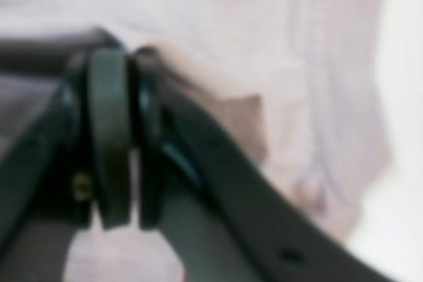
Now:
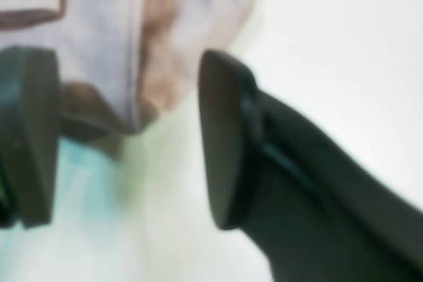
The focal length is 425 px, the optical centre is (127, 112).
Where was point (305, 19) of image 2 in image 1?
[406, 227]
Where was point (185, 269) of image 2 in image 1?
out of view
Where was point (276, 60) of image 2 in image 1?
[381, 261]
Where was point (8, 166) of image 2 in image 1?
on the gripper
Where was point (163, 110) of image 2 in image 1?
out of view
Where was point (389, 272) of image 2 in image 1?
on the gripper
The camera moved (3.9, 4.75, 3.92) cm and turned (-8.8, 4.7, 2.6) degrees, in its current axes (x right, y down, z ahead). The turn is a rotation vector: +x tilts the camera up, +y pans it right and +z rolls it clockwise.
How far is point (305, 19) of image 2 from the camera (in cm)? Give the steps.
Same point in image 1: (406, 227)
Lens distortion: small
Without the rotation = (406, 227) rotated by (8.8, -4.7, -2.6) degrees = (355, 145)
Shift in y = 145 − 19 = 126 px
Pixels from centre = 145 − 112 = 33 px
Depth = (focal length × move down − pixels from centre × move ahead) ÷ shift = (425 × 4.75 − 33 × 3.92) ÷ 126 = (2018.75 − 129.36) ÷ 126 = 1889.39 ÷ 126 = 15.0 cm
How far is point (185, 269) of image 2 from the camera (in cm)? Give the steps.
Same point in image 1: out of view, so can't triangulate
Depth by eye ≈ 15.2 cm
